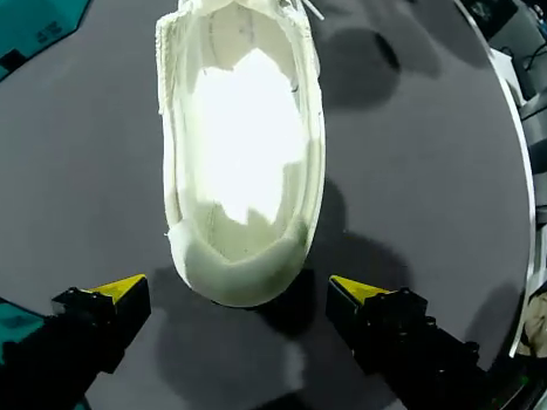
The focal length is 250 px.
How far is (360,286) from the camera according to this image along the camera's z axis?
0.313ft

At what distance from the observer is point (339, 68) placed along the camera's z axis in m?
0.20

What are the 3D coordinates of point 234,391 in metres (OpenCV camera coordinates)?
(-0.031, 0.177, 0.183)

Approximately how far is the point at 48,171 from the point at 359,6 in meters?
0.41

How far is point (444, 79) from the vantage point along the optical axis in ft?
0.68

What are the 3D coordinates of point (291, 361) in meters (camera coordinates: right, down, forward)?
(0.018, 0.137, 0.186)

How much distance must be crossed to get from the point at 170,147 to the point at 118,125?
0.477ft

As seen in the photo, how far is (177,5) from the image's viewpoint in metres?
0.20

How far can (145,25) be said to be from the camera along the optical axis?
20.3 cm

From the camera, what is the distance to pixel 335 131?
19.8 cm

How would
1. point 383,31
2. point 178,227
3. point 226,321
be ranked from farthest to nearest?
point 383,31 > point 226,321 > point 178,227

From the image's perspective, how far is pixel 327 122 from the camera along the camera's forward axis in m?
0.20

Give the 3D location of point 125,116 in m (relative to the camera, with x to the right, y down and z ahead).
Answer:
(-0.140, -0.084, 0.195)

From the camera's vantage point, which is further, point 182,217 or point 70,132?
point 70,132

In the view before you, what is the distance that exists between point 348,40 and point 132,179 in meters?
0.25

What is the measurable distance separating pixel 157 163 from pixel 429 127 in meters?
0.26

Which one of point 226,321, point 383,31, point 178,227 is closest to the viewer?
point 178,227

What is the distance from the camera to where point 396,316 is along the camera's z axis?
0.218 ft

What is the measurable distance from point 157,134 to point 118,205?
0.241 feet

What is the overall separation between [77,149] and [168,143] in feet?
0.59

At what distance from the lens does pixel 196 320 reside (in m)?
0.19

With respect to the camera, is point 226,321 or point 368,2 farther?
point 368,2

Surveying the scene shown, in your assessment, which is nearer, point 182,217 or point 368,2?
point 182,217
